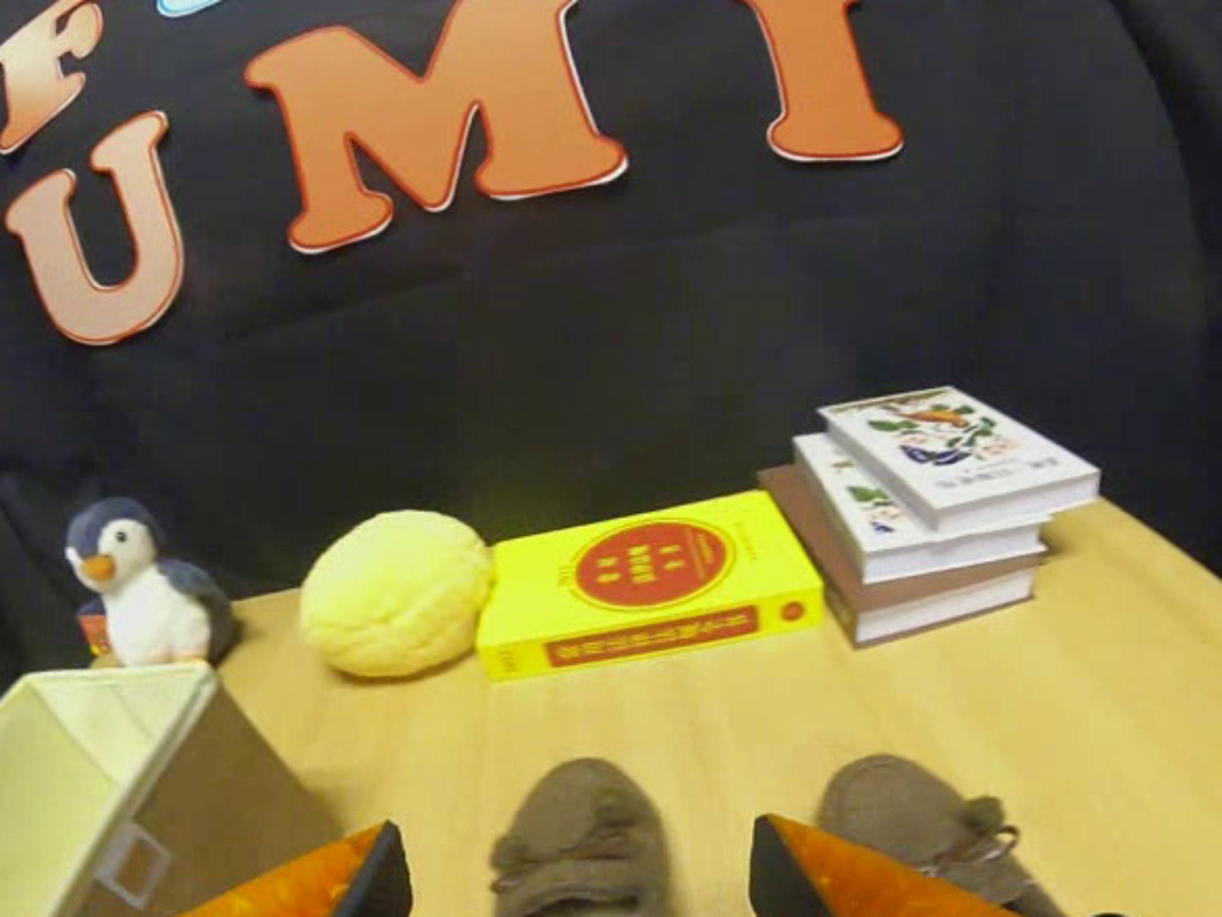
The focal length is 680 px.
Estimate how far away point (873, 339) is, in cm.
65.0
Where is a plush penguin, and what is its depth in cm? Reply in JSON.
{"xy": [142, 587], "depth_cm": 53.7}
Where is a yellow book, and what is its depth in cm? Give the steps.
Position in the image: (651, 583)
Edge pixels: (480, 614), (803, 555)
Apparent size = √((803 - 480)² + (614 - 555)²) = 328 px
Physical size ≈ 24.9 cm
Distance from the camera = focal length × physical size / apparent size = 680 × 24.9 / 328 = 51.6 cm
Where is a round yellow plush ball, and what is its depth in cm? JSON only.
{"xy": [397, 591], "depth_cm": 47.7}
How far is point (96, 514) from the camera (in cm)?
51.3
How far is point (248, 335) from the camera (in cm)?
65.7
